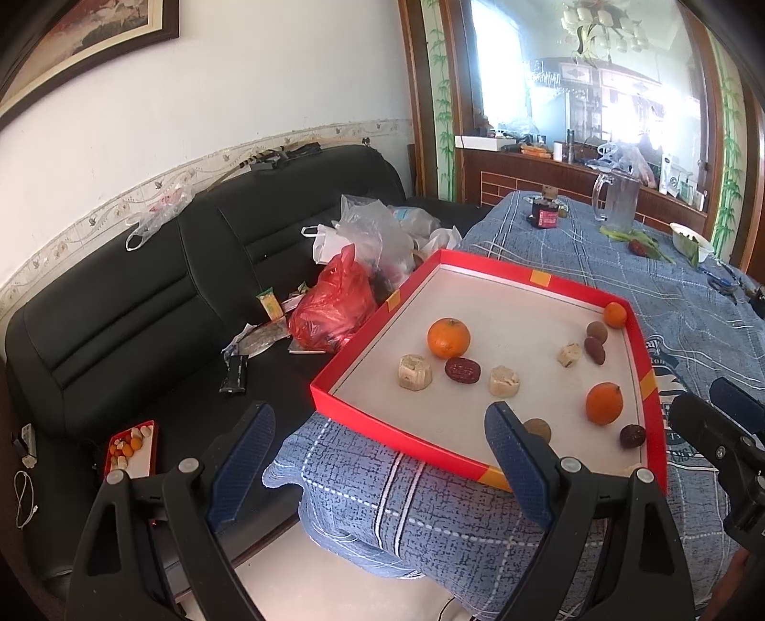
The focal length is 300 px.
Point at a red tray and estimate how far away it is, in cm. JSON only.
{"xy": [519, 313], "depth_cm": 28.6}
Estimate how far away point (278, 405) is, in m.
0.629
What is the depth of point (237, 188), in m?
0.833
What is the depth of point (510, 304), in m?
0.301
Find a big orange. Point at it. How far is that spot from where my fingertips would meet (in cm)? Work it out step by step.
Where the fingertips would meet: pixel (379, 400), depth ≈ 13.1 cm
Big orange: pixel (447, 335), depth ≈ 22.2 cm
Ahead = object depth − fingertip depth = 22.2 − 13.1 = 9.1 cm
Right of the fingertips ≈ 5.2 cm
Down from the fingertips ≈ -2.6 cm
Straight-line distance = √(ahead² + right² + down²) = √(9.1² + 5.2² + (-2.6)²) = 10.8 cm
